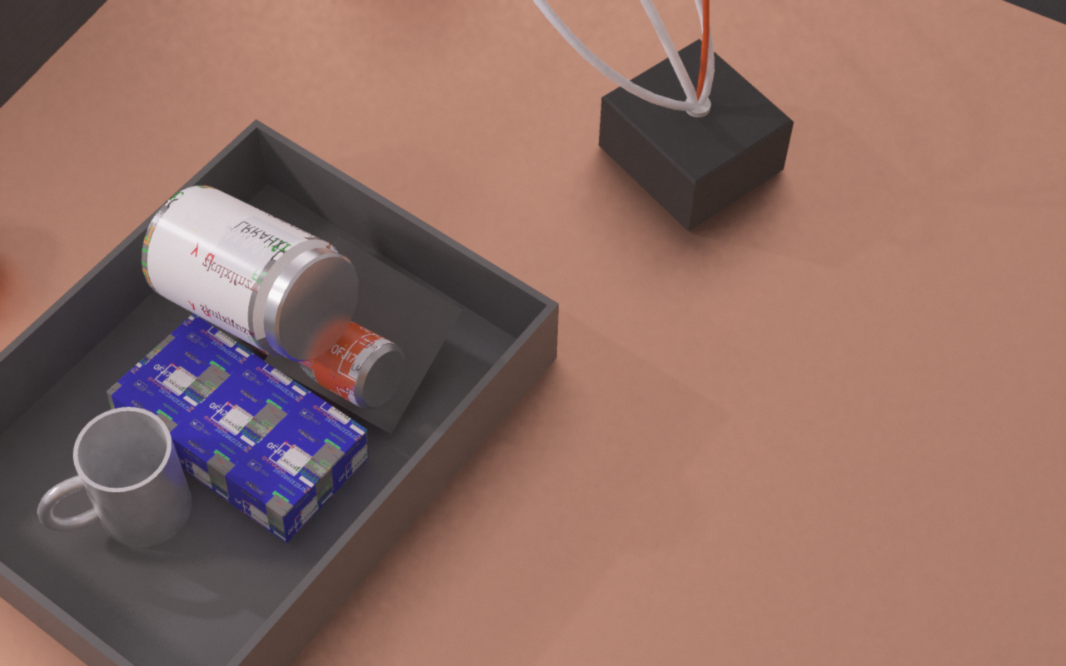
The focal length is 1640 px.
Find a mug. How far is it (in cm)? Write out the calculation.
Position in the image: (123, 463)
Endpoints: (109, 534), (135, 408)
Apparent size = √((135 − 109)² + (534 − 408)²) = 129 px
True size ≈ 9.5 cm
Depth = focal length × true size / apparent size = 1640 × 9.5 / 129 = 120.8 cm
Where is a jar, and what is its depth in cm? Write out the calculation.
Position in the image: (250, 273)
Endpoints: (150, 224), (348, 323)
Apparent size = √((348 − 150)² + (323 − 224)²) = 221 px
True size ≈ 16.1 cm
Depth = focal length × true size / apparent size = 1640 × 16.1 / 221 = 119.5 cm
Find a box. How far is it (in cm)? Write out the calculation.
Position in the image: (245, 426)
Endpoints: (145, 357), (335, 492)
Apparent size = √((335 − 145)² + (492 − 357)²) = 233 px
True size ≈ 17.8 cm
Depth = focal length × true size / apparent size = 1640 × 17.8 / 233 = 125.3 cm
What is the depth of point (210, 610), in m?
1.159
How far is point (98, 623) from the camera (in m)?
1.153
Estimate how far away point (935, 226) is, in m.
1.355
